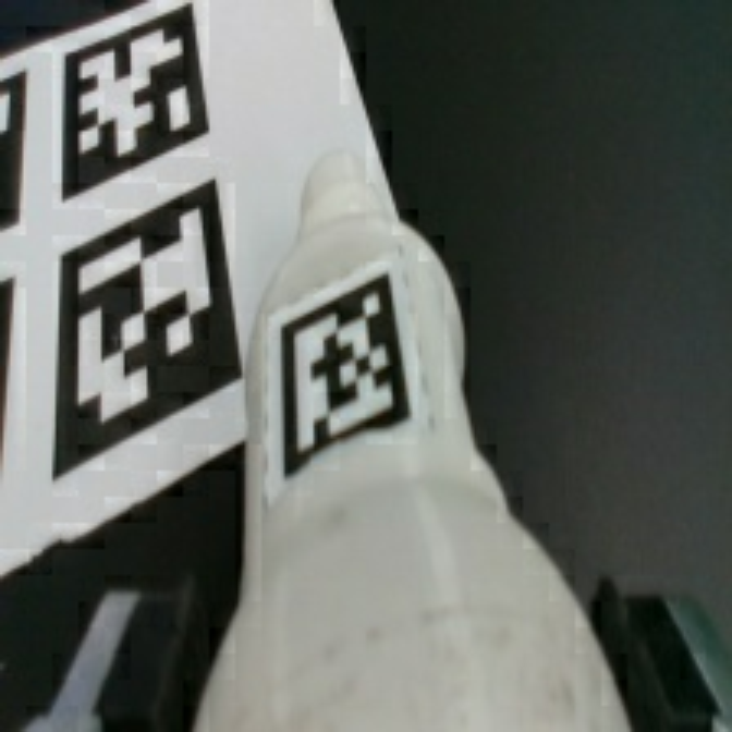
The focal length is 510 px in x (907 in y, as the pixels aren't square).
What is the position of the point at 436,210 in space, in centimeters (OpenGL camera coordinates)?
(1.9, 2.4, -14.9)

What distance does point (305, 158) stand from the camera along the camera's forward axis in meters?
0.163

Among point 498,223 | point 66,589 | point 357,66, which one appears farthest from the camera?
point 357,66

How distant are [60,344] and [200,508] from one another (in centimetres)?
5.6

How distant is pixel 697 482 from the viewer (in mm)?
113

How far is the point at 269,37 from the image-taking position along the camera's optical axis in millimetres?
188

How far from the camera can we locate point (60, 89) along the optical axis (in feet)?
0.617

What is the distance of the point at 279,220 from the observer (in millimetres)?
154

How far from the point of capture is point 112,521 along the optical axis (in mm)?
124

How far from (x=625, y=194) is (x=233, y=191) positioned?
0.377 ft

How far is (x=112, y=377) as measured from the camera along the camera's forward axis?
139 mm

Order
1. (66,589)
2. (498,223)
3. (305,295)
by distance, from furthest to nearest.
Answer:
(498,223) → (66,589) → (305,295)

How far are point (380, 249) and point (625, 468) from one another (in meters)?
0.066

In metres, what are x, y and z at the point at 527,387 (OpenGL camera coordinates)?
(0.038, -0.004, -0.126)

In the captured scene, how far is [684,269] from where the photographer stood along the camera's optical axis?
0.437 feet

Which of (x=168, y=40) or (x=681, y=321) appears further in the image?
(x=168, y=40)

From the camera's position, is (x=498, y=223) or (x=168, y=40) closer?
(x=498, y=223)

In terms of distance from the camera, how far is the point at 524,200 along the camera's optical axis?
0.483ft

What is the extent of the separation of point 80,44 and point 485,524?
20.3 centimetres

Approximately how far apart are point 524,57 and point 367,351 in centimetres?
11.7

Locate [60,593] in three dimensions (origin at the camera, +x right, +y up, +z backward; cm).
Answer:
(-7.1, -3.0, -11.8)

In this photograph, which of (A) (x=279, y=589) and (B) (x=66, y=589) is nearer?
(A) (x=279, y=589)

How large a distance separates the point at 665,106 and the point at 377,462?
0.134m
